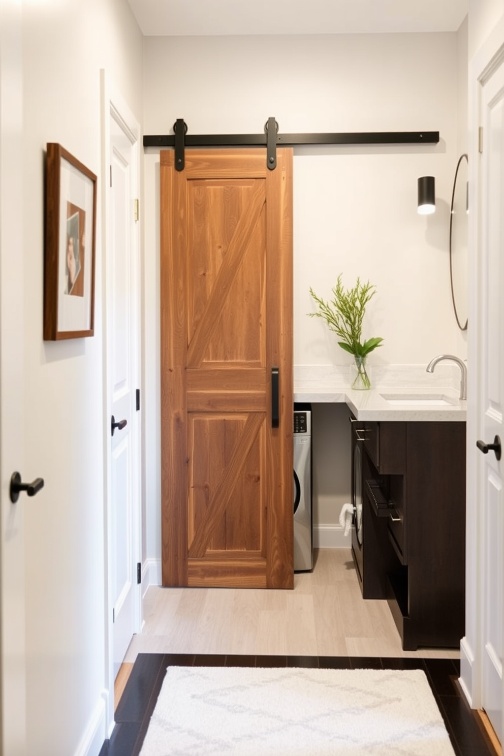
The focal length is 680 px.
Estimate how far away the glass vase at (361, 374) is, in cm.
356.4
